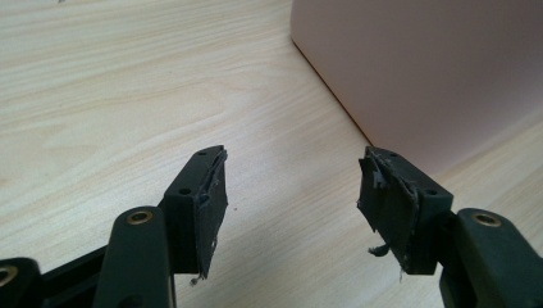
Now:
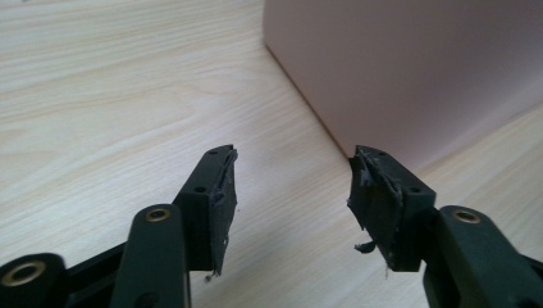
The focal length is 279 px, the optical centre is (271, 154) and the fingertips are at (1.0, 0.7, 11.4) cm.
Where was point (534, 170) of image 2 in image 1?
out of view
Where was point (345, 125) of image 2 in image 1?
[377, 120]
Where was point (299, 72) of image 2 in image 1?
[328, 67]
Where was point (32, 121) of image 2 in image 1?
[72, 116]
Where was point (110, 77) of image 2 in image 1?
[143, 74]
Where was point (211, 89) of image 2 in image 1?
[241, 85]
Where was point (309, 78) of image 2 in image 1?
[339, 74]
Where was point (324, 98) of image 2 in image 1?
[355, 93]
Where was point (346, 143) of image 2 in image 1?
[376, 139]
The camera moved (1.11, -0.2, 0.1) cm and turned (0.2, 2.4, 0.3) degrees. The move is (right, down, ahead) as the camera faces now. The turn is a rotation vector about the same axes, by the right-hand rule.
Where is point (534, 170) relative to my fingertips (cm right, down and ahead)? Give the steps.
Match in image 1: out of view, so can't triangulate
Depth by eye ≈ 17.9 cm
Right of the camera ≈ 17.1 cm
Down from the camera ≈ 1.0 cm
Offset = (right, down, depth) - fingertips = (17.1, 1.0, 17.9) - (1.0, 0.7, 11.4) = (16.1, 0.3, 6.5) cm
Between the fingers? no
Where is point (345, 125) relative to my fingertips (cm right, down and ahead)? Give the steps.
Match in image 1: (377, 120)
Lens distortion: small
With the camera's turn undone = (377, 120) rotated by (-0.2, -2.4, -0.3) degrees = (364, 121)
Shift in x = 364 - 345 = 19 px
Pixels from centre = 364 - 271 = 93 px
Depth = (focal length · move right - pixels from centre · move ahead) / shift = (279 · 1.11 - 93 · 0.1) / 19 = (309.69 - 9.3) / 19 = 300.39 / 19 = 15.8 cm
Right of the camera = (x - centre x) · depth / focal length = (345 - 271) · 15.8 / 279 = 4.2 cm
Down from the camera = (y - centre y) · depth / focal length = (125 - 154) · 15.8 / 279 = -1.6 cm
Offset = (right, down, depth) - fingertips = (4.2, -1.6, 15.8) - (1.0, 0.7, 11.4) = (3.2, -2.3, 4.4) cm
Between the fingers? no
